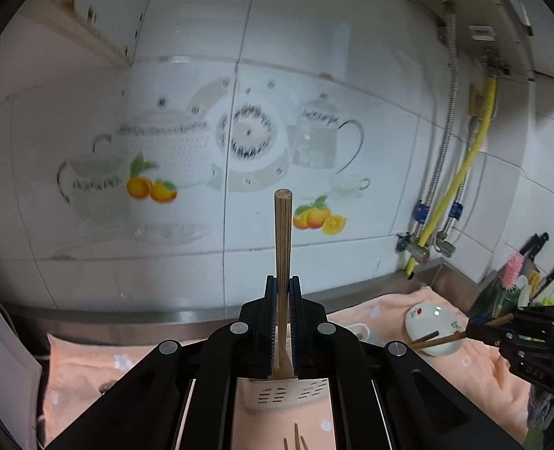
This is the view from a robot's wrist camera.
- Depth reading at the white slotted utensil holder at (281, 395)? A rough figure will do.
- 254 mm
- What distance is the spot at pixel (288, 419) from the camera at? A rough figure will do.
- 274 mm
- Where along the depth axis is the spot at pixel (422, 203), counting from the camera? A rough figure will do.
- 395 mm
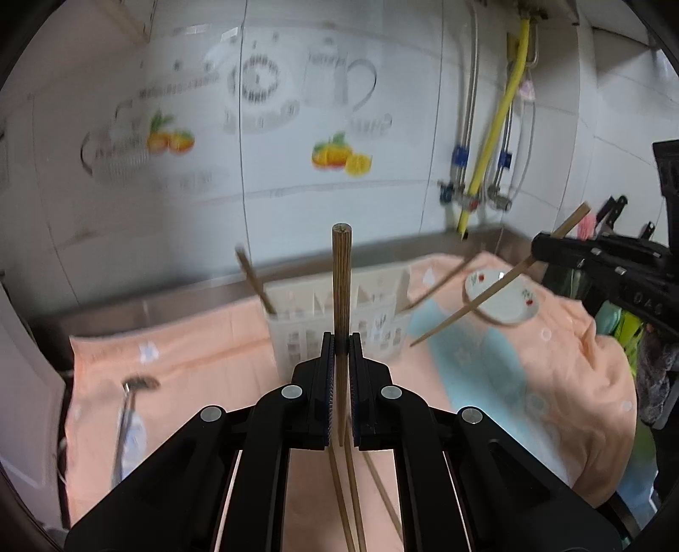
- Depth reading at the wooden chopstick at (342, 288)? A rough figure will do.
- 110 mm
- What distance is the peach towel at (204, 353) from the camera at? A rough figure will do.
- 353 mm
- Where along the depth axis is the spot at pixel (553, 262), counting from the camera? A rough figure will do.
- 134 mm
